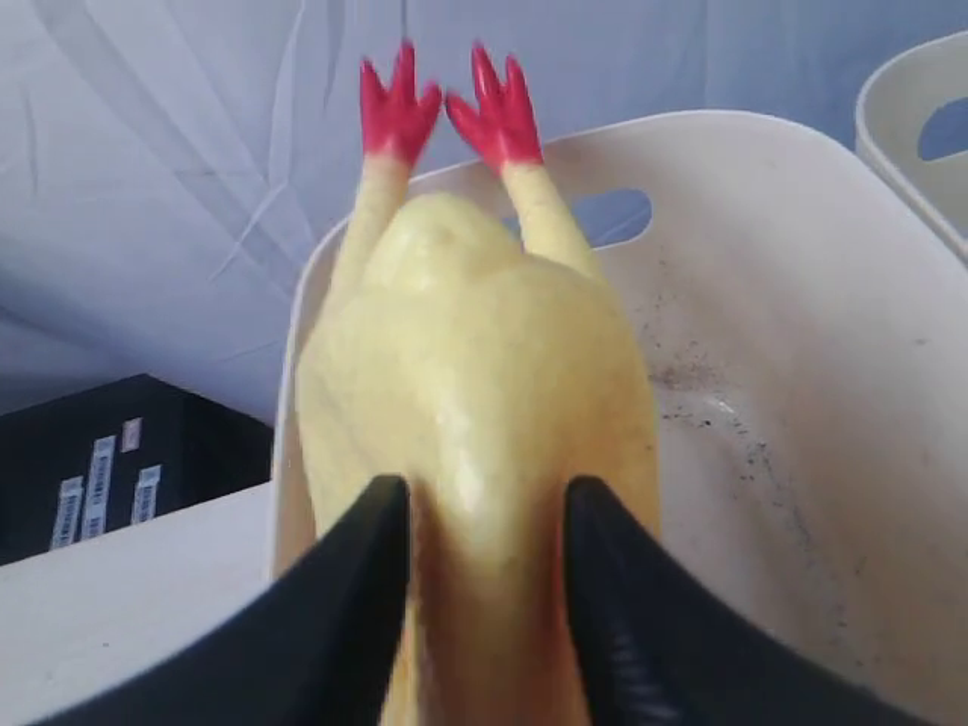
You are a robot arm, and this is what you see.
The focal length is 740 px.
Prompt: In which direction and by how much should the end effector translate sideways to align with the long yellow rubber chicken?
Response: Compared with the fingertips, the long yellow rubber chicken sits off to the side by 0.3 centimeters to the left.

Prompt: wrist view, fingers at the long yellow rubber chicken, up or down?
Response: In image space, the end effector points at the long yellow rubber chicken after moving up.

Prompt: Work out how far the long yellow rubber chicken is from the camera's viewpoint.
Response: The camera sees the long yellow rubber chicken at a depth of 11.0 centimeters.

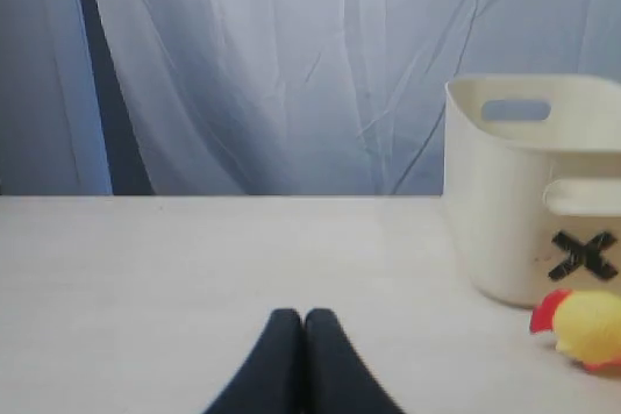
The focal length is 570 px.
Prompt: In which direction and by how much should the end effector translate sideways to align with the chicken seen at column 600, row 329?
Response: Compared with the fingertips, the chicken seen at column 600, row 329 sits off to the side by 20.6 centimeters to the right.

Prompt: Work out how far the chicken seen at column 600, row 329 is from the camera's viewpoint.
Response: The camera sees the chicken seen at column 600, row 329 at a depth of 39.9 centimeters.

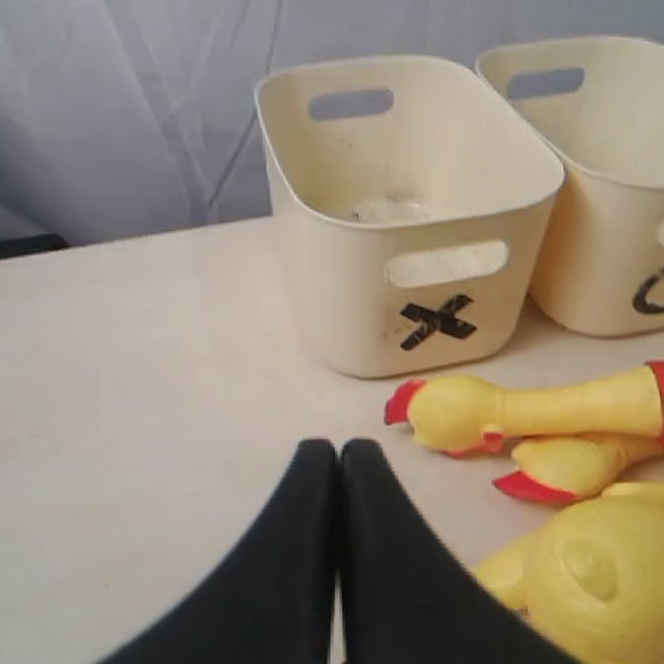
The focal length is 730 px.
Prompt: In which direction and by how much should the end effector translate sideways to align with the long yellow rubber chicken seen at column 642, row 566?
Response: Compared with the fingertips, the long yellow rubber chicken seen at column 642, row 566 sits off to the side by 13.6 centimeters to the right.

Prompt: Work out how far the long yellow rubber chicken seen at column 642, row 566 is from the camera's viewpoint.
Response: The camera sees the long yellow rubber chicken seen at column 642, row 566 at a depth of 33.0 centimeters.

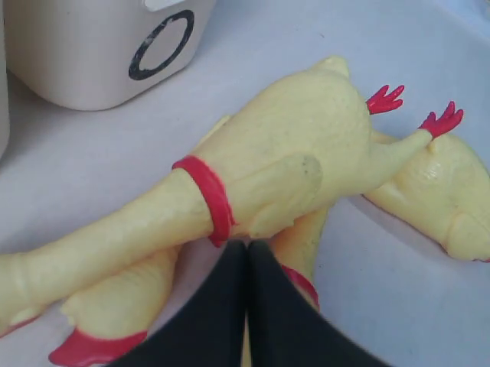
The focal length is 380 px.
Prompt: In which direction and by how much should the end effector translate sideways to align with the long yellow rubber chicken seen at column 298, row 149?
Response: Compared with the fingertips, the long yellow rubber chicken seen at column 298, row 149 sits off to the side by 2.7 centimeters to the right.

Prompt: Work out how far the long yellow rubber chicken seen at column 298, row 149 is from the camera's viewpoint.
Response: The camera sees the long yellow rubber chicken seen at column 298, row 149 at a depth of 19.7 centimeters.

